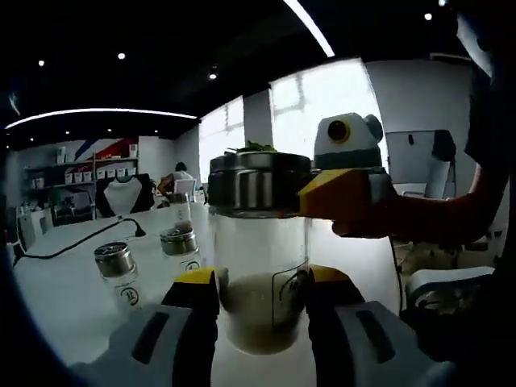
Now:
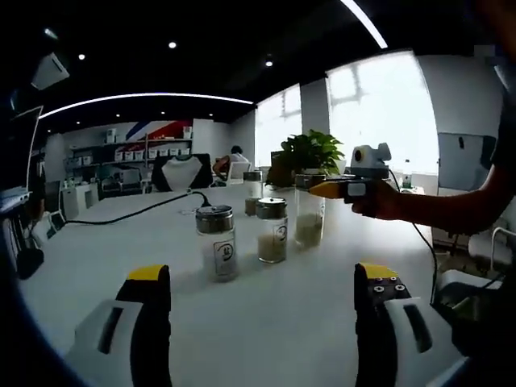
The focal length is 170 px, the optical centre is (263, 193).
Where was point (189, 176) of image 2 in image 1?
[130, 199]
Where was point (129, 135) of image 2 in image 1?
[78, 154]
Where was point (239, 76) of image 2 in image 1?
[184, 90]
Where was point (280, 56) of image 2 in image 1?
[224, 69]
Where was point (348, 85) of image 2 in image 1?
[292, 95]
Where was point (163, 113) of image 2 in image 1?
[109, 130]
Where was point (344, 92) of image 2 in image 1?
[287, 102]
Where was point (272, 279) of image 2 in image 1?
hidden
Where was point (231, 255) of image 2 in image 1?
[138, 299]
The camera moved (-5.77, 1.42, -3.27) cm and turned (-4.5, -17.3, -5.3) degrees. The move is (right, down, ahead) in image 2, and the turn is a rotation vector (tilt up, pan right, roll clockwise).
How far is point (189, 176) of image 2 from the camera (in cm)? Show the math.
Same point in image 1: (130, 199)
Lens distortion: too large to triangulate
Depth by eye ≈ 112.2 cm
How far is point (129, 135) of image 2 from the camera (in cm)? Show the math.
Same point in image 1: (78, 154)
Lens distortion: too large to triangulate
Depth by eye ≈ 363.9 cm
